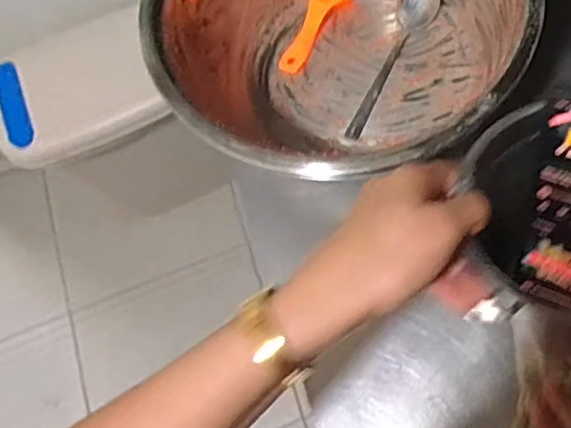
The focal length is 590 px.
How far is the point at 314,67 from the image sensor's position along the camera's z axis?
1.780 feet

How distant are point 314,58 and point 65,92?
70.9 cm

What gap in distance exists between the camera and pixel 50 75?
113.9 centimetres

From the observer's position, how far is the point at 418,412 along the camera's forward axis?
438 millimetres

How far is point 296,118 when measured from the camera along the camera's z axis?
537 mm

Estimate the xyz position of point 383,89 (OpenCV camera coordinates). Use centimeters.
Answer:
(8.9, -11.2, 52.0)

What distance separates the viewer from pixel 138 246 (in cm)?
155.1

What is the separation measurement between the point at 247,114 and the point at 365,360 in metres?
0.239

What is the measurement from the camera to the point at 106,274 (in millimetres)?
1545

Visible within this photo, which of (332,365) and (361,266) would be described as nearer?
(361,266)

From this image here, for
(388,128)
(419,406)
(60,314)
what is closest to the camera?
(419,406)

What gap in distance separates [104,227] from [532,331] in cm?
124.9

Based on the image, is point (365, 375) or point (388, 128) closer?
point (365, 375)

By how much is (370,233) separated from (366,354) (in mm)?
208

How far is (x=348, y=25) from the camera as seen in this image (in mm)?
552

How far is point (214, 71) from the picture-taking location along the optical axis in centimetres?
53.8

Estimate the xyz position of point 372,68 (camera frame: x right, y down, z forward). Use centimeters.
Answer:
(8.0, -13.4, 52.8)

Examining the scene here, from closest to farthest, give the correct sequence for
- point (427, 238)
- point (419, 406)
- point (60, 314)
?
1. point (427, 238)
2. point (419, 406)
3. point (60, 314)

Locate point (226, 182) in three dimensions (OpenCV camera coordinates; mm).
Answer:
(-128, -83, 1539)

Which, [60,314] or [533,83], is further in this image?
[60,314]

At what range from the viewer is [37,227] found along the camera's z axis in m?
1.490

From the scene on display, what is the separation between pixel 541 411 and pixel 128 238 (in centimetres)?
125.7

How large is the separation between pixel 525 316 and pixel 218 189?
1169 millimetres
